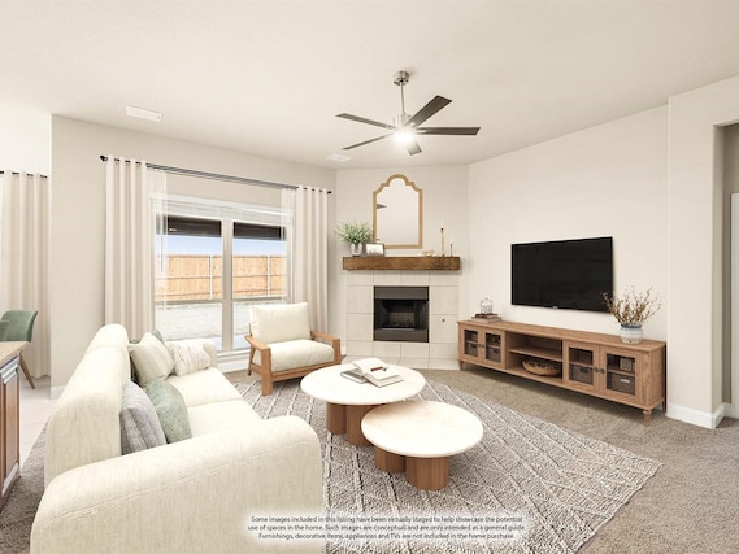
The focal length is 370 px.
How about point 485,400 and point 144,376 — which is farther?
point 485,400

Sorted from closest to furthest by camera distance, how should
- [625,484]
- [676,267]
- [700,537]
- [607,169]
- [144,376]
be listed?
[700,537], [625,484], [144,376], [676,267], [607,169]

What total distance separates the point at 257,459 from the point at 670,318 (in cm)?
334

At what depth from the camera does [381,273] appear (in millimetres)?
5080

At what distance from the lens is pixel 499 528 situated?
174 cm

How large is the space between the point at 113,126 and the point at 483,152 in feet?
12.9

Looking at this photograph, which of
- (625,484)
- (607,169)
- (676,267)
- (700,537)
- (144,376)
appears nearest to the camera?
(700,537)

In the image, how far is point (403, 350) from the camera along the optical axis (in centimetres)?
499

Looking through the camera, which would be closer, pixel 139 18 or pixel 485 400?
pixel 139 18

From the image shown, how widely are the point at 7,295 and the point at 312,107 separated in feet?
12.3

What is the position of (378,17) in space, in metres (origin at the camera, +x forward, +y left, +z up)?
(2.09, -0.06, 1.45)

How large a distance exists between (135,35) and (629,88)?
3475 millimetres

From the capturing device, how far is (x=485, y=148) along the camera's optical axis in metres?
4.25

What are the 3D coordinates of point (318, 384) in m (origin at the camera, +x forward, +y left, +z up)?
(2.66, 0.35, -0.76)

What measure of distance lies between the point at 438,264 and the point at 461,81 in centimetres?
240

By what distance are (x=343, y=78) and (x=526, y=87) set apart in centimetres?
141

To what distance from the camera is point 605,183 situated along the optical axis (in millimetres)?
3525

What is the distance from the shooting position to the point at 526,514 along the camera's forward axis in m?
1.82

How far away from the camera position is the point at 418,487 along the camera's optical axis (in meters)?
2.03

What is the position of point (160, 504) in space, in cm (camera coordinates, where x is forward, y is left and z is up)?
(108, 58, -64)

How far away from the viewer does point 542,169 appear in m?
4.06

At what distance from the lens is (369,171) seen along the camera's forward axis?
5119 millimetres

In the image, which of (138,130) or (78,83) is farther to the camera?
(138,130)
